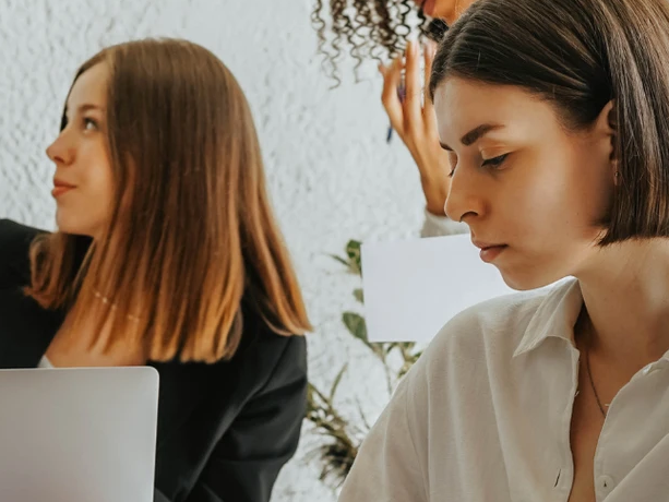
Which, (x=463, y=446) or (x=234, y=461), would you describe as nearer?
(x=463, y=446)

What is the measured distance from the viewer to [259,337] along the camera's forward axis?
202cm

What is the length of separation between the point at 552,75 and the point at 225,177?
1032mm

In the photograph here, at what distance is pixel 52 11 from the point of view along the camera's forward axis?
2451 millimetres

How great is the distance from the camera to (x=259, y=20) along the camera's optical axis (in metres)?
2.55

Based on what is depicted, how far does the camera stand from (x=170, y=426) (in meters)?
1.95

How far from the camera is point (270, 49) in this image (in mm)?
2559

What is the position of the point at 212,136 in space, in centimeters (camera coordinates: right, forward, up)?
(-16, 205, 15)

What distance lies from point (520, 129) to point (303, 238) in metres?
1.54

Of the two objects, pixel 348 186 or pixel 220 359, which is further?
pixel 348 186

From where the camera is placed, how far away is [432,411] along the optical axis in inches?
48.8

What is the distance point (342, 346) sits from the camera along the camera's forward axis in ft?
8.54

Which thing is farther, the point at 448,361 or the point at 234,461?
the point at 234,461

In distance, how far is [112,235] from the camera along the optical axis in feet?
6.62

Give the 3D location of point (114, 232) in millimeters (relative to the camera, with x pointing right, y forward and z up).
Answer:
(-293, 2018, 24)

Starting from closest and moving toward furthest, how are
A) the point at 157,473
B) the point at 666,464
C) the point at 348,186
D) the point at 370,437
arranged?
the point at 666,464 → the point at 370,437 → the point at 157,473 → the point at 348,186

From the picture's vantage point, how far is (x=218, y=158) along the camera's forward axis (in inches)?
80.5

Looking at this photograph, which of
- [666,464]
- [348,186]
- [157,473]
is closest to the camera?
[666,464]

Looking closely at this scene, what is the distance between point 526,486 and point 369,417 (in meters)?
1.48

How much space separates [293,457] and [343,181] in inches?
18.5

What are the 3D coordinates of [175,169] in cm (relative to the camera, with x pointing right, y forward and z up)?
(-21, 202, 11)

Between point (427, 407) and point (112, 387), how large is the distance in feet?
0.86

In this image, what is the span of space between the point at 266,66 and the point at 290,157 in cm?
16
